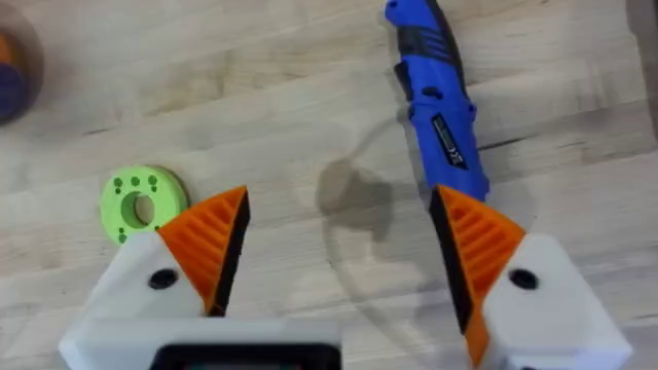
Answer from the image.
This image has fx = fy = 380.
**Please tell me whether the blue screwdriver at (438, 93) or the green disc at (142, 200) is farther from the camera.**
The green disc.

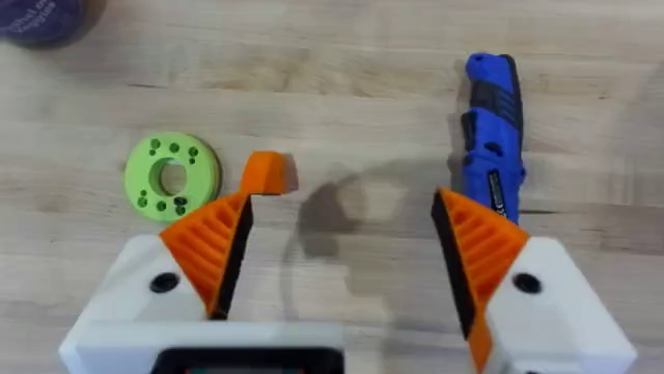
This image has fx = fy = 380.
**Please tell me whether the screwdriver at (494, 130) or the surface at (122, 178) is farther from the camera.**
The surface at (122, 178).

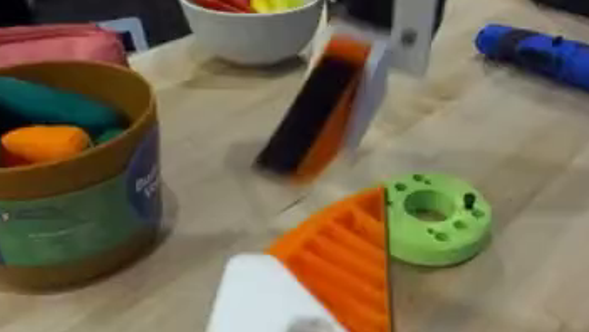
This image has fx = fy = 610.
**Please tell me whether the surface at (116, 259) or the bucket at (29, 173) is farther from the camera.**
The surface at (116, 259).

